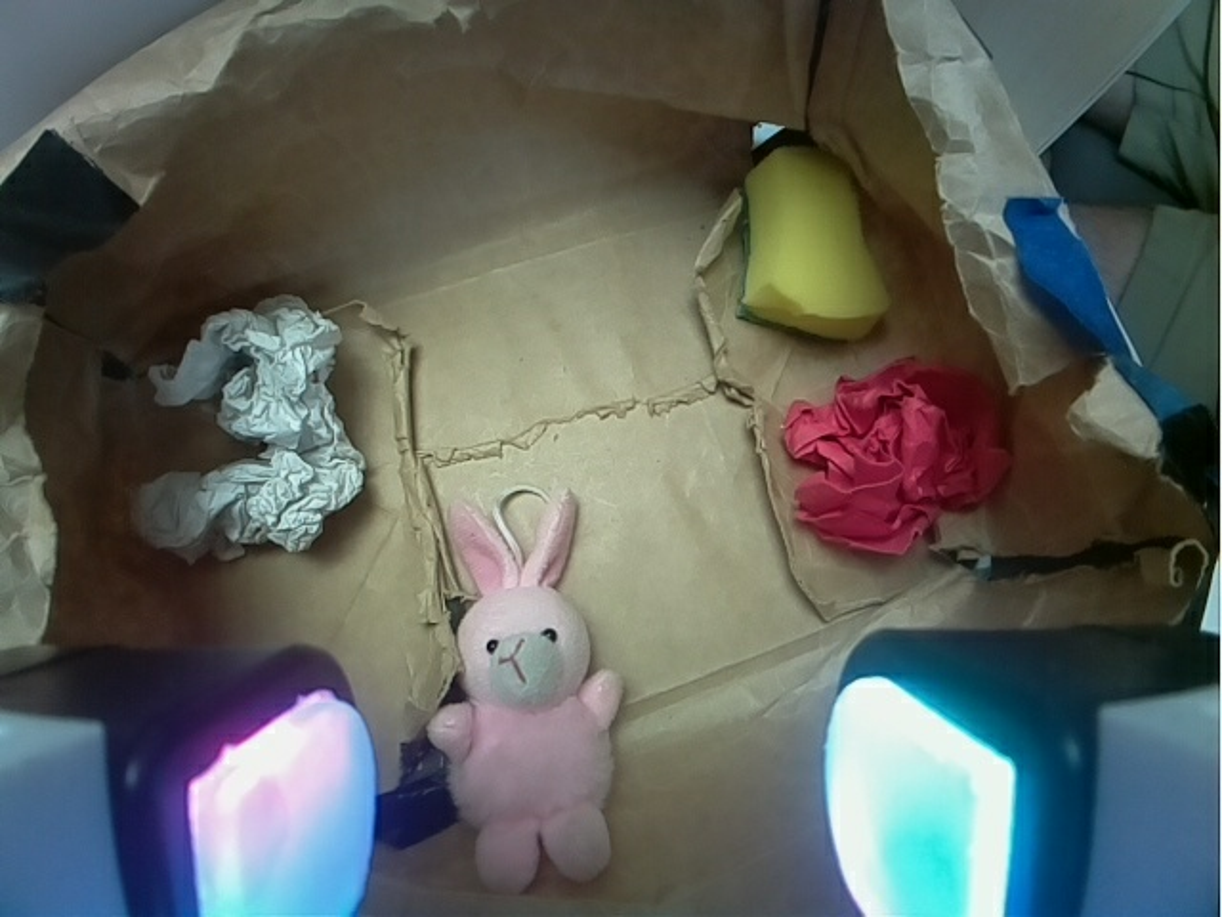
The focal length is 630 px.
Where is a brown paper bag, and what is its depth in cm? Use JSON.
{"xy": [575, 172], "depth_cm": 21.9}
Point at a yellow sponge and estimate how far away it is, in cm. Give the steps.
Location: (812, 247)
Opposite edges: (744, 233), (864, 237)
Apparent span = sqrt((864 - 744)^2 + (237 - 233)^2) = 120 px
Physical span ≈ 3.8 cm
Distance = focal length * physical span / apparent span = 630 * 3.8 / 120 = 19.9 cm
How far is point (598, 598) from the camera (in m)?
0.198
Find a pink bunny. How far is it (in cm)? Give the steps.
Location: (526, 717)
Opposite edges: (462, 685), (622, 696)
Apparent span = sqrt((622 - 462)^2 + (696 - 685)^2) = 160 px
Physical span ≈ 4.5 cm
Distance = focal length * physical span / apparent span = 630 * 4.5 / 160 = 17.7 cm
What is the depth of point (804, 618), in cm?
19.8
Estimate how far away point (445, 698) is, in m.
0.167
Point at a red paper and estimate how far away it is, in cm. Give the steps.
Location: (896, 457)
Opposite edges: (812, 472), (1004, 439)
Apparent span = sqrt((1004 - 812)^2 + (472 - 439)^2) = 195 px
Physical span ≈ 5.5 cm
Distance = focal length * physical span / apparent span = 630 * 5.5 / 195 = 17.8 cm
